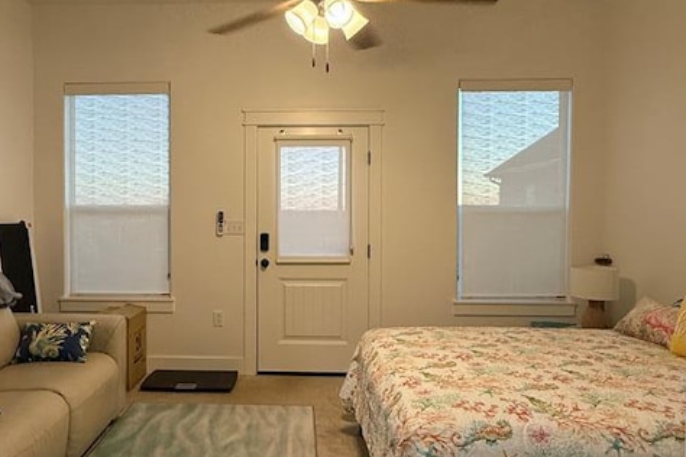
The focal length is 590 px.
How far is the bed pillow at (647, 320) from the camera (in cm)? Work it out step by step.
Opposite edges: (614, 326), (671, 341)
Real size: about 33.2 cm
Size in pixels = sqrt((671 - 614)^2 + (341 - 326)^2) = 59 px
Distance from the camera = focal length * real size / size in pixels = 590 * 33.2 / 59 = 332.0 cm
